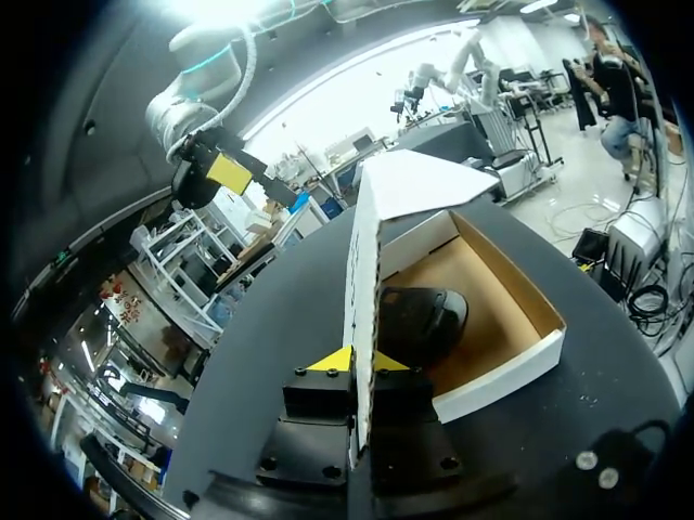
farthest of the point at (489, 198) and the point at (349, 410) = the point at (489, 198)
the point at (213, 220) depth value = 3.27 metres
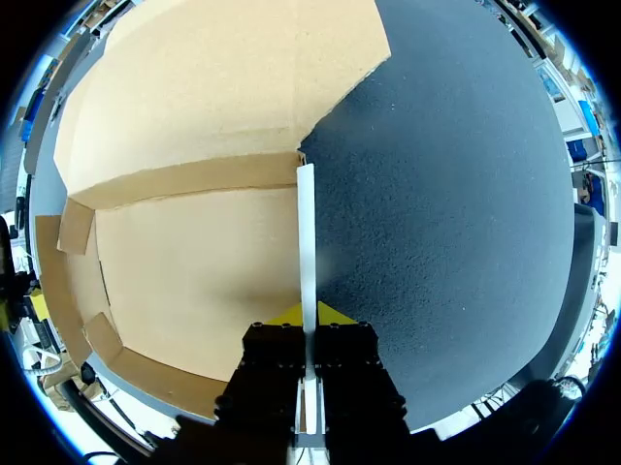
the point at (350, 93) depth value = 0.10 metres
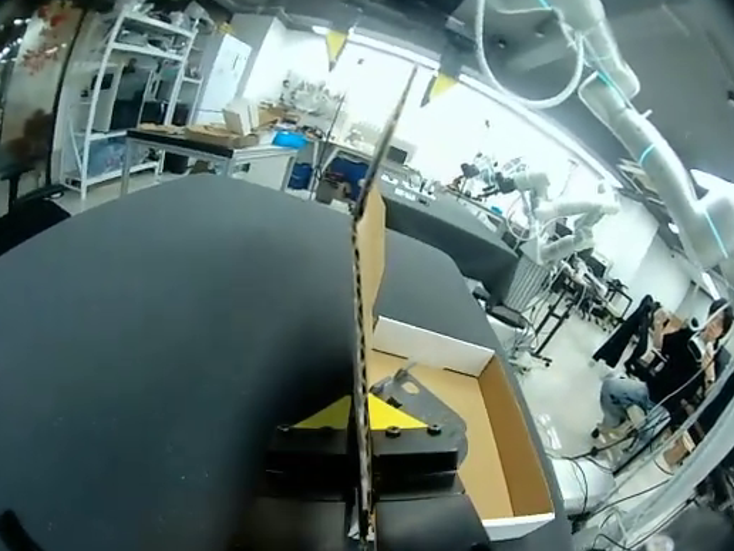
the point at (488, 124) depth value = 3.33 metres
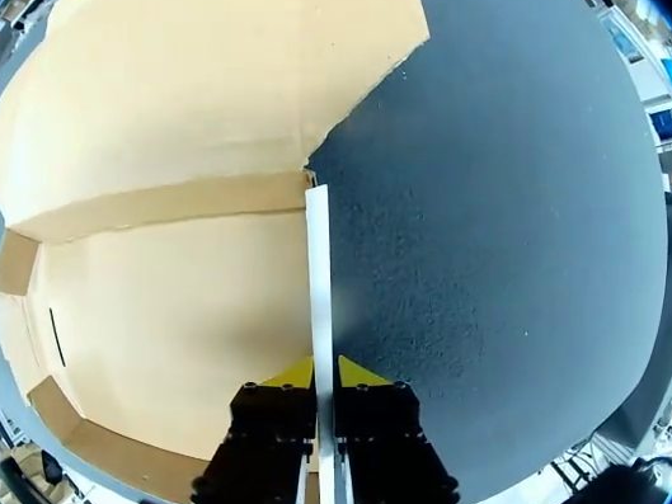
the point at (530, 399) depth value = 0.12 metres
